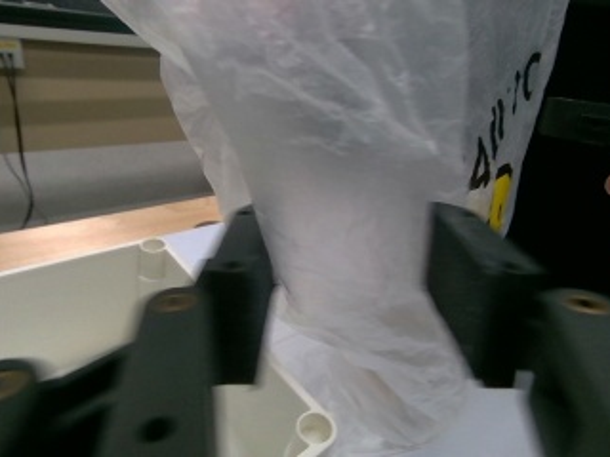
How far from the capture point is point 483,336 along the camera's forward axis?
8.0 centimetres

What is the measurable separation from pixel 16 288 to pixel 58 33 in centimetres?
128.9

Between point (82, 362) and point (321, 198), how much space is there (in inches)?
10.95

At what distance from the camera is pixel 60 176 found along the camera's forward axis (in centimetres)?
196.8

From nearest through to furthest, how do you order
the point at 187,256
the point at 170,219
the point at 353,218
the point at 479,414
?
the point at 353,218
the point at 479,414
the point at 187,256
the point at 170,219

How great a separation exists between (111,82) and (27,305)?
135.2 cm

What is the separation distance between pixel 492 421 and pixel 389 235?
10.46 inches

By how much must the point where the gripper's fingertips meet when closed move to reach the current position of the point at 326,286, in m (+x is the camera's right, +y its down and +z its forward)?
(-0.005, 0.008, 0.000)

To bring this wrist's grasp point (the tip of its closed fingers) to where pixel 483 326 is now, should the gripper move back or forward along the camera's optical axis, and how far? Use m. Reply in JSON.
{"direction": "back", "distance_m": 0.034}

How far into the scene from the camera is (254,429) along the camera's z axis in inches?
9.61

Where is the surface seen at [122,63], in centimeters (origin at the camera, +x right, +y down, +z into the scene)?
(-61.1, -55.5, 139.3)

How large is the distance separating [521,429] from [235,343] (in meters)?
0.30

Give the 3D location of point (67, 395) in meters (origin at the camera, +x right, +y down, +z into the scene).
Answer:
(-0.036, 0.025, 0.063)

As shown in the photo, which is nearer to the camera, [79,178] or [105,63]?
[105,63]

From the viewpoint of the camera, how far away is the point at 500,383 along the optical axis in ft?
0.27

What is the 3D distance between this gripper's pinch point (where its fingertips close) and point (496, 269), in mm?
44

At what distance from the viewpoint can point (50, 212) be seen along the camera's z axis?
1.70m

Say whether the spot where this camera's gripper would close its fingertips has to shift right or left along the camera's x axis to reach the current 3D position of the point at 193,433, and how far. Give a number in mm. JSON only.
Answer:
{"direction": "left", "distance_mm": 24}

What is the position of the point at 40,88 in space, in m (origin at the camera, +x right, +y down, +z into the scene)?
(-0.814, -0.433, 1.279)

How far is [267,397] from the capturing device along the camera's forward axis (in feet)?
0.74

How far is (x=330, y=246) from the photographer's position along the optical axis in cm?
10.4

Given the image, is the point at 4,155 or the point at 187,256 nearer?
the point at 187,256

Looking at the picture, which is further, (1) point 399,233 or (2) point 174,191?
(2) point 174,191

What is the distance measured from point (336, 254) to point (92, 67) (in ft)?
4.96

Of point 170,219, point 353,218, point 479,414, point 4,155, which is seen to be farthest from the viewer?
point 4,155

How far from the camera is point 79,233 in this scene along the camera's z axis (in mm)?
461

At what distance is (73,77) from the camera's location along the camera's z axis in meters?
1.32
